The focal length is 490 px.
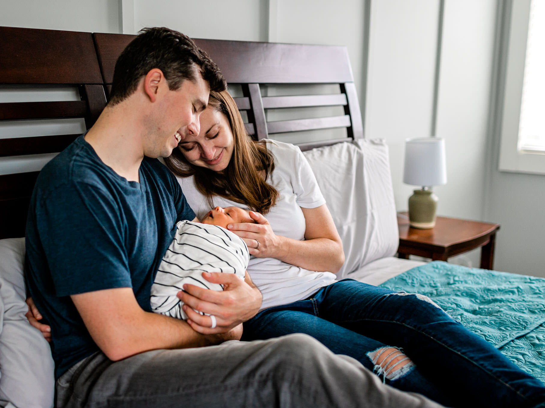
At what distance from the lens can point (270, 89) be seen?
6.89 feet

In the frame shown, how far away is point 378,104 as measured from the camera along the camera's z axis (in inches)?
105

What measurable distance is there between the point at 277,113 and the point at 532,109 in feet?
6.36

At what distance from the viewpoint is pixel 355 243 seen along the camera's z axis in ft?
6.67

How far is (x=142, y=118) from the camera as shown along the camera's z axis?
1101mm

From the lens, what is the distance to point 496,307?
1.62 meters

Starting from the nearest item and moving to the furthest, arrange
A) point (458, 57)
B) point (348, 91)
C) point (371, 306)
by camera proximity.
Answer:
point (371, 306) < point (348, 91) < point (458, 57)

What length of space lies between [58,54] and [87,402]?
932 mm

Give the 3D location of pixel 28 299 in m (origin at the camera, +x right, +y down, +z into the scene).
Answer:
(-0.57, 0.22, 1.15)

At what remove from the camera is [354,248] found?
201 cm

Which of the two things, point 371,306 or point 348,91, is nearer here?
point 371,306

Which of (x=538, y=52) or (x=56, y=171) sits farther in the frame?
(x=538, y=52)

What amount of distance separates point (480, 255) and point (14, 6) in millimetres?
3242

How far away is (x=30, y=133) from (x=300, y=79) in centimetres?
110

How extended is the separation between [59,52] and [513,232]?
120 inches

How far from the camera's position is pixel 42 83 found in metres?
1.34

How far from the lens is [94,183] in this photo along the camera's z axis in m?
1.01

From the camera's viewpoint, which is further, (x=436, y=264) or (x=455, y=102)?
(x=455, y=102)

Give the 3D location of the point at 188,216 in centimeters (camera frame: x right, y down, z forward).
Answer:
(-24, 4, 140)

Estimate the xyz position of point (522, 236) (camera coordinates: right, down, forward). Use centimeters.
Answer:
(168, 22, 333)

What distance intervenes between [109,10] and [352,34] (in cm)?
128

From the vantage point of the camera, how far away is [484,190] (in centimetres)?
348

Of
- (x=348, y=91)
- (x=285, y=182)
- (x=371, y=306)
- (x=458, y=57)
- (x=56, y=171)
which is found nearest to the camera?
(x=56, y=171)
